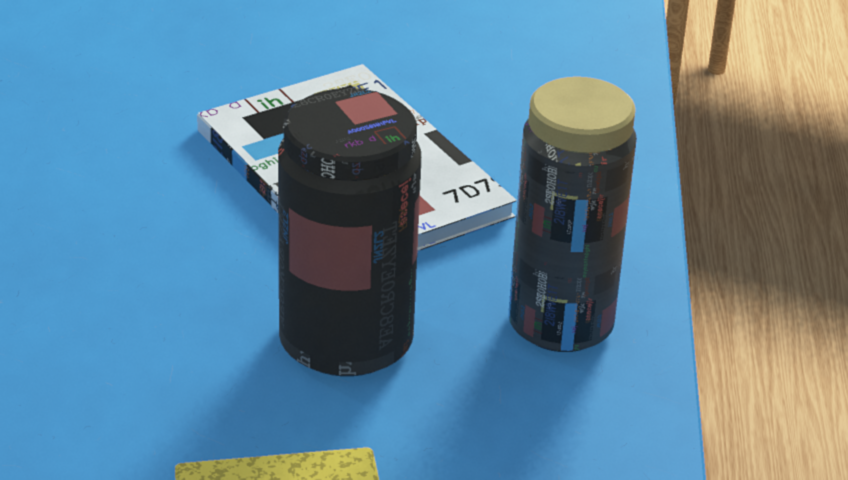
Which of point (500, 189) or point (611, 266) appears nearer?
point (611, 266)

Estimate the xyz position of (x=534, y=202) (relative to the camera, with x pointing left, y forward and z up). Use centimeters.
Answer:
(-6.0, 109.0, 2.0)

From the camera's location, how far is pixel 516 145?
1315 millimetres

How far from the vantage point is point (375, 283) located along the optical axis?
108.0 centimetres

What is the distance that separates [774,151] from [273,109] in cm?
179.4

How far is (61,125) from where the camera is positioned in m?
1.314

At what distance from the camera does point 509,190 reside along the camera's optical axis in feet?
4.179

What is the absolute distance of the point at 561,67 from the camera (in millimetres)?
1396

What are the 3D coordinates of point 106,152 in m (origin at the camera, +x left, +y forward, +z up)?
(0.203, 1.291, 0.056)

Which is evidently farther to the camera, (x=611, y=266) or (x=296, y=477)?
(x=611, y=266)

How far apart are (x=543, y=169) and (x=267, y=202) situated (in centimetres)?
24.1

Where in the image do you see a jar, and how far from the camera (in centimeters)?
(348, 231), 105.5 centimeters

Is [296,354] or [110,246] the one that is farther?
[110,246]

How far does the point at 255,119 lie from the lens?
1305mm

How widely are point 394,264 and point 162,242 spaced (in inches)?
7.72

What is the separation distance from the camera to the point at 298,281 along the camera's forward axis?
108.7 centimetres

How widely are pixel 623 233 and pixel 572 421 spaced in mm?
107

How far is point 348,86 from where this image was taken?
134.1 cm
